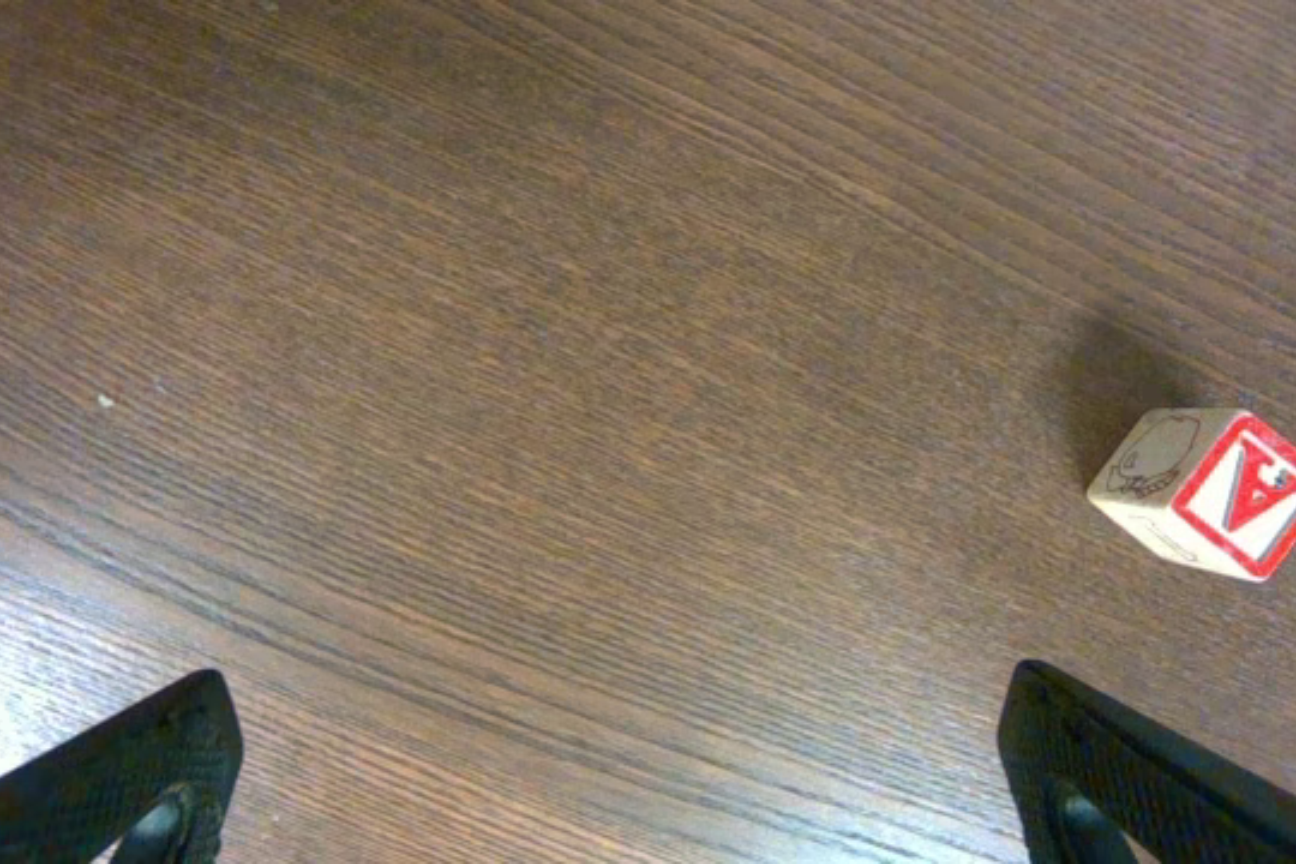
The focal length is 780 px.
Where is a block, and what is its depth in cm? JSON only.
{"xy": [1208, 483], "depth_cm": 17.7}
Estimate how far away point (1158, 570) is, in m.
0.21
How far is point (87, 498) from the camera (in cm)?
19.5
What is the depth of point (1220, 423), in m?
0.18
